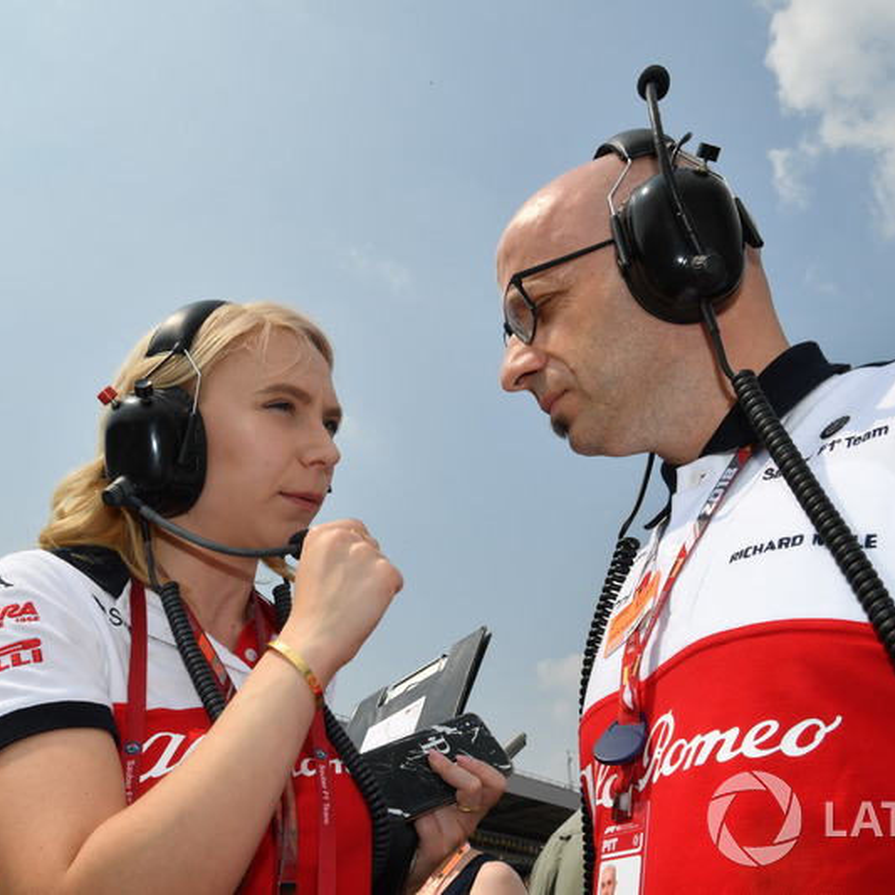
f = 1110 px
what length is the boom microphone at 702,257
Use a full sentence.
Taking its longest dimension, the boom microphone at 702,257 measures about 16.9 cm.
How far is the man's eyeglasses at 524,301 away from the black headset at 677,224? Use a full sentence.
The man's eyeglasses at 524,301 and the black headset at 677,224 are 15.7 cm apart.
